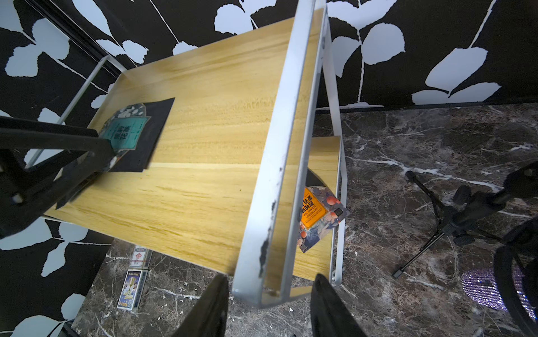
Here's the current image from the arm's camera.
What's the distance from my viewpoint to the small tripod @ 456,222?
(A) 6.5 in (B) 4.1 in (C) 2.5 in (D) 10.4 in
(D)
left/right distance from the fingertips to the small tripod @ 456,222
(A) left by 10.5 in (B) right by 10.5 in
(B)
